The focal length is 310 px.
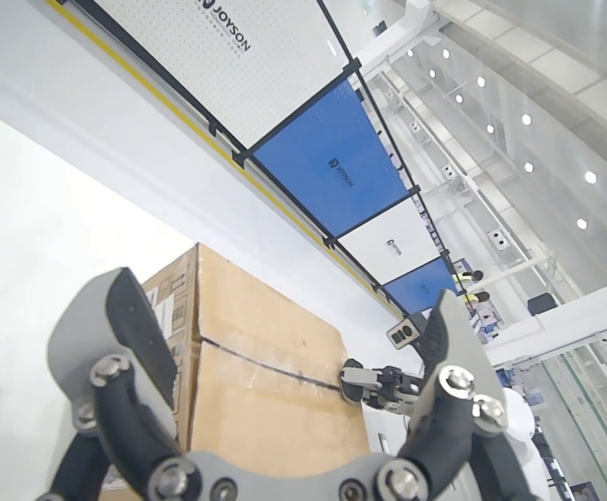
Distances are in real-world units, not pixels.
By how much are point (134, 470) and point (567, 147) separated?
757.8 cm

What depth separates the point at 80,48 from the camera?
5.169 ft

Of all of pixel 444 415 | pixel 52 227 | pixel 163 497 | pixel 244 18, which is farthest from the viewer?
pixel 244 18

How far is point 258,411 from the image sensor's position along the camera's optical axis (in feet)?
0.858

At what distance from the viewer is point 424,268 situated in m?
4.240

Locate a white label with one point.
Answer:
(161, 312)

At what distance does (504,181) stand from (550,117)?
53.13 inches

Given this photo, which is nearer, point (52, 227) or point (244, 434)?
point (244, 434)

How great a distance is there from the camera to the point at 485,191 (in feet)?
21.658

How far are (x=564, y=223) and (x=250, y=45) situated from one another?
21.916 feet

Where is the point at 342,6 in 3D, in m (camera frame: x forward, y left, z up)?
(6.328, -0.770, 4.849)

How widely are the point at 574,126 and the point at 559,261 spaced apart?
238.6cm

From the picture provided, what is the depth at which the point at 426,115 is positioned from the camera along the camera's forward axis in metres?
7.023

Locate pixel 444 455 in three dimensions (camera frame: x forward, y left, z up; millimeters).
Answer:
(63, -31, -45)

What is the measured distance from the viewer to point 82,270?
14.26 inches

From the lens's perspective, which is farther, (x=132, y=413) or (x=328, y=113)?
(x=328, y=113)

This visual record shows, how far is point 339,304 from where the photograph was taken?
300.5cm

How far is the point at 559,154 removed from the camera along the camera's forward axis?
5.734 meters
